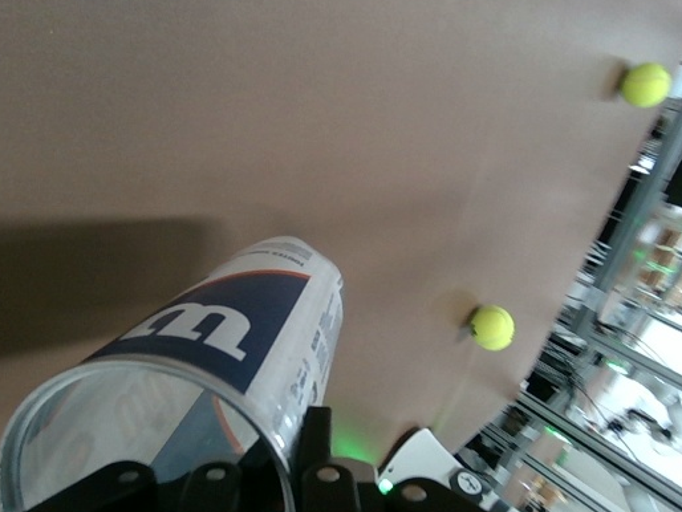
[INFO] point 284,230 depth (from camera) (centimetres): 38.3
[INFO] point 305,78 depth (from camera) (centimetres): 33.3
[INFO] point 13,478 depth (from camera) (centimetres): 15.0
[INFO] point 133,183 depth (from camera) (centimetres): 27.4
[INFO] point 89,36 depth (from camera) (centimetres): 22.6
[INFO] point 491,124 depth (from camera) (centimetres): 55.7
